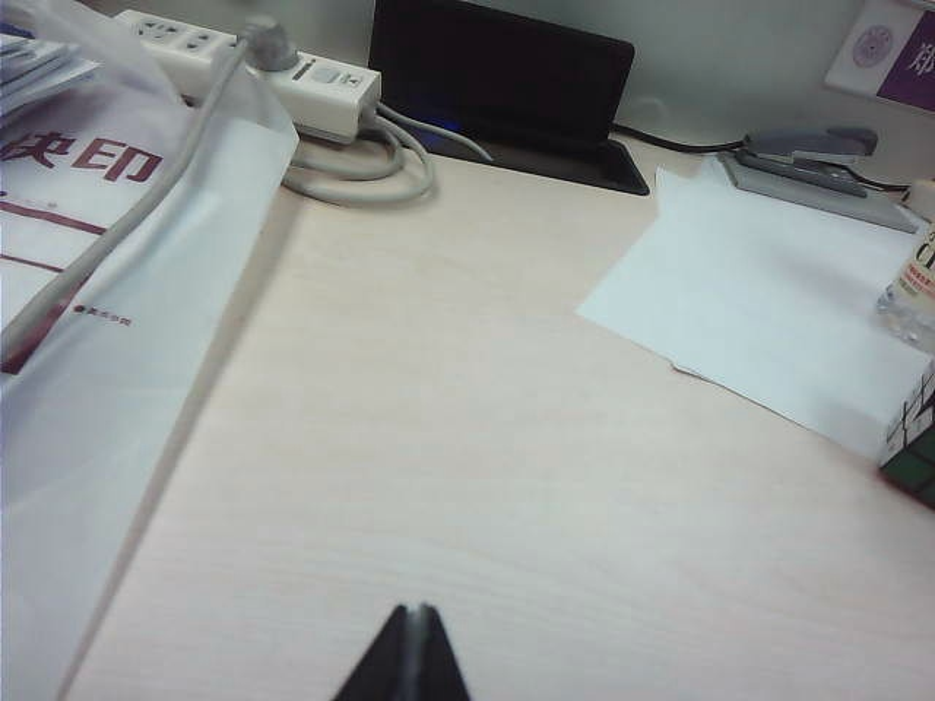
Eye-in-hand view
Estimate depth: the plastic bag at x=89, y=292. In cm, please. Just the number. 27.1
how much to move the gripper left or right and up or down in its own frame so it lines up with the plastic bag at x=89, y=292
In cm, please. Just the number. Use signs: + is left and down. (15.1, 3.1)
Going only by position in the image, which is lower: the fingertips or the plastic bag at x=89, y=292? the fingertips
